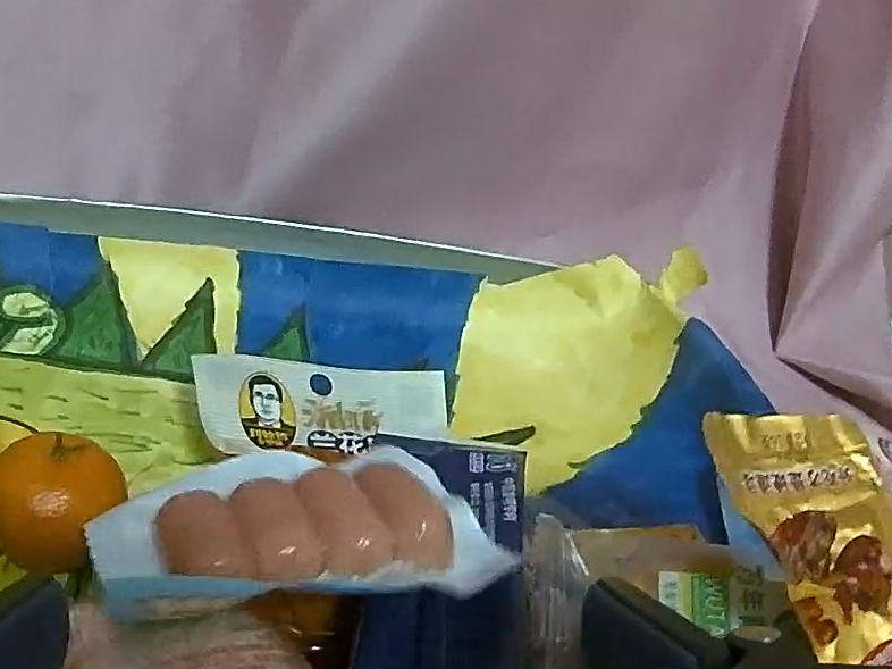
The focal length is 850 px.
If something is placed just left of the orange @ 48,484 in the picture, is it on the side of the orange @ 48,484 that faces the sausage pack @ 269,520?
no
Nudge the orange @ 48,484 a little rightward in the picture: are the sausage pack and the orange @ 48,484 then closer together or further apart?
closer together
